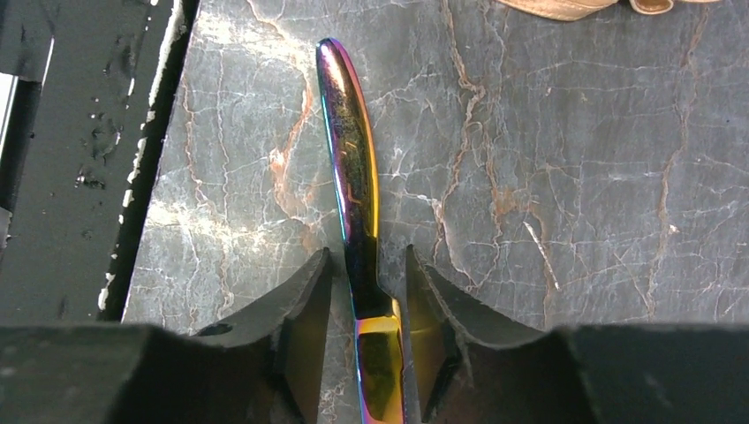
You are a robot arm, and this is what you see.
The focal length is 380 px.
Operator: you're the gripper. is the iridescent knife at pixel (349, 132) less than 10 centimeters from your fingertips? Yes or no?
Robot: yes
